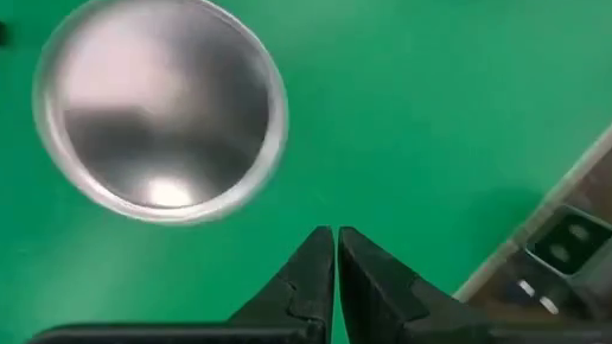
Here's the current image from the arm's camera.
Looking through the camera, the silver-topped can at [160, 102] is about 4.5 inches away.
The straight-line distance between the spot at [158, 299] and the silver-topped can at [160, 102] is 6.6 inches.
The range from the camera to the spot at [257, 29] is 8.1 inches.
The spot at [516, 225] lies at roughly 11.1 inches from the camera.
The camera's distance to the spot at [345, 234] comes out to 3.9 inches.
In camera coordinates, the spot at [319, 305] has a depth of 2.5 inches.
